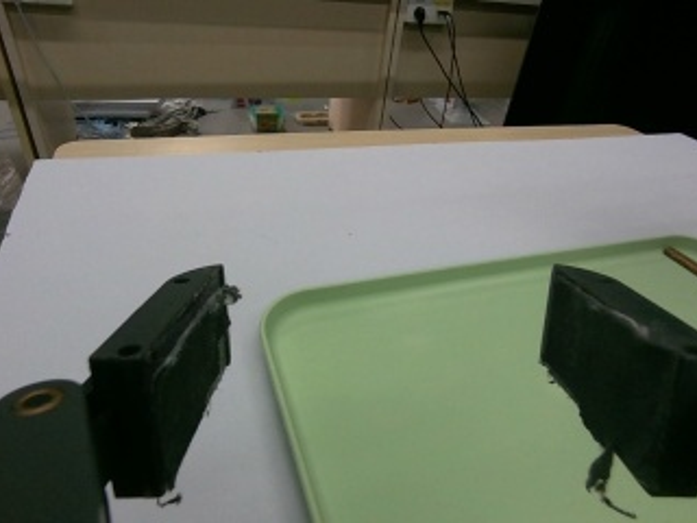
1. Can you tell how far the surface at (129, 306) is from the camera? In centimeters, please. Number only.
29.4
2. Give me the range from the camera to the surface at (216, 190). In centimeters, please. Number only.
41.5
3. Need depth of the surface at (225, 188) from the camera. In centimeters, please. Number only.
42.1
4. What's the camera depth reading for the surface at (133, 110)? In centimeters, please. Number only.
236.6
5. From where the camera is, is the surface at (549, 436) the more distant one compared to the surface at (245, 277)? True or false?
False.
